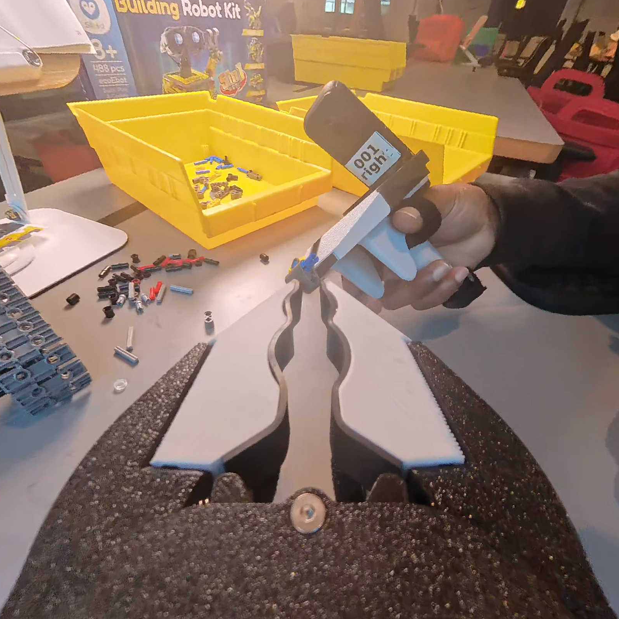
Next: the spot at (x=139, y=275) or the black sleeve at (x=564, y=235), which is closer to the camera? the black sleeve at (x=564, y=235)
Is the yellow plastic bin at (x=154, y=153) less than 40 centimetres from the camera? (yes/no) yes
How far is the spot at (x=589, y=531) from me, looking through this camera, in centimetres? about 16.8 centimetres
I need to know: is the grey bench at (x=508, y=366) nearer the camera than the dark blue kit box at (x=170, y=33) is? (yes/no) yes
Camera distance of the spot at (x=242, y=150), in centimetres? about 52.7 centimetres
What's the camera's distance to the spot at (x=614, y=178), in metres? about 0.279 metres
